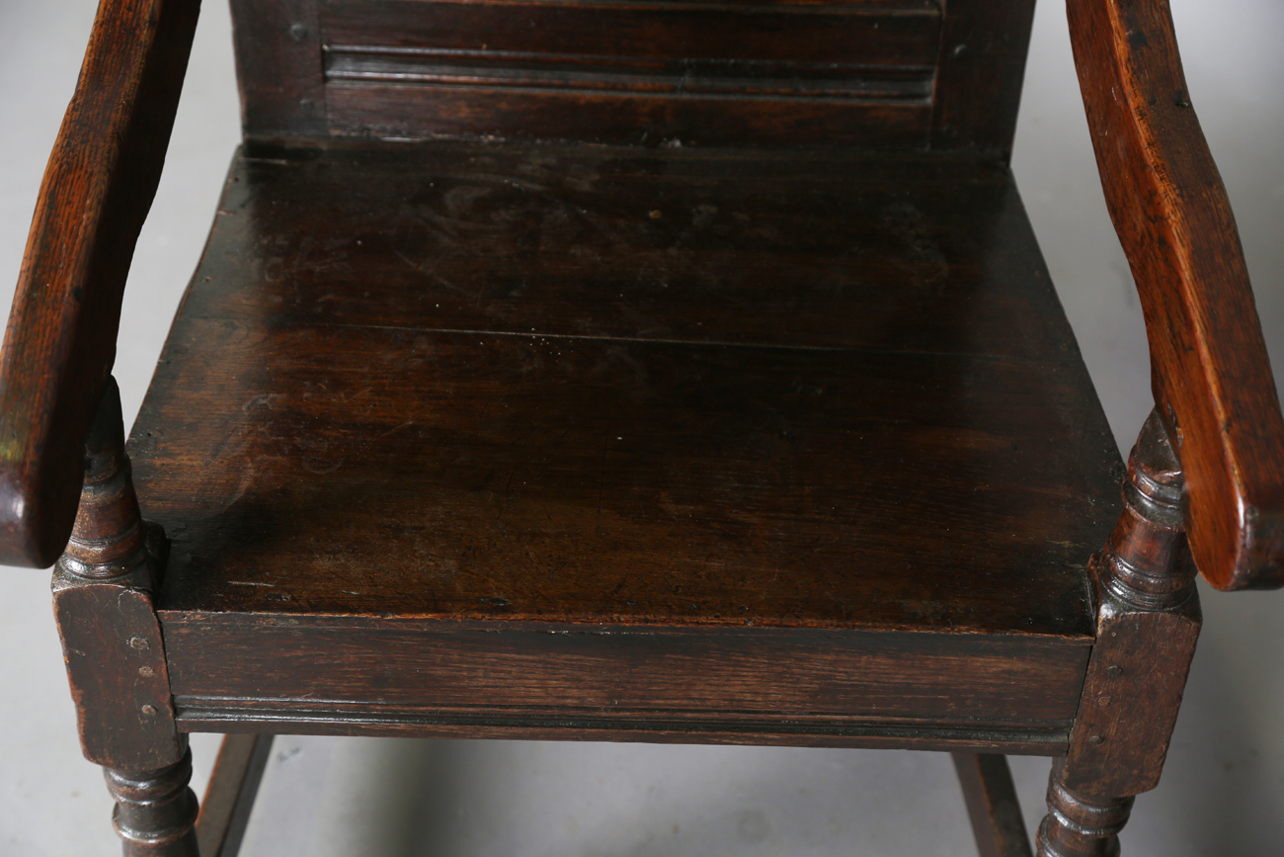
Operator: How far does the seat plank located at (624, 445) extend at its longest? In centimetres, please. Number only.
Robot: 54.0
